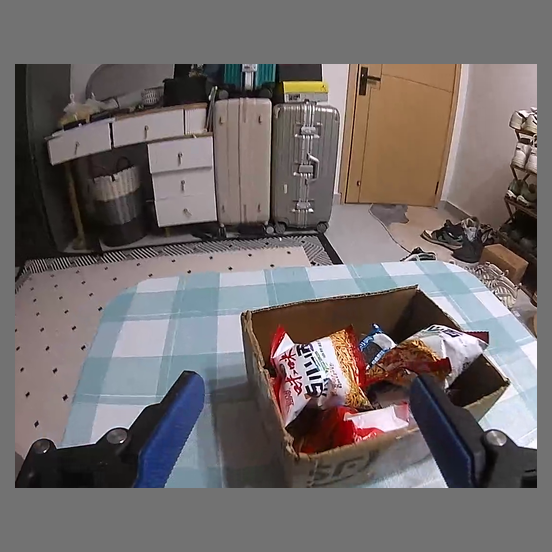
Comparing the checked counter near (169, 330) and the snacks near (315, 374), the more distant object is the checked counter.
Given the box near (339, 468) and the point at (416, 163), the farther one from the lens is the point at (416, 163).
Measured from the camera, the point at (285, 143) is 142 cm away.
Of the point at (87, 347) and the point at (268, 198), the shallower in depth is the point at (87, 347).
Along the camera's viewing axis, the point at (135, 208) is 157 cm out.
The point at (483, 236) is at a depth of 155 cm.
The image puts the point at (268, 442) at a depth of 25 cm.
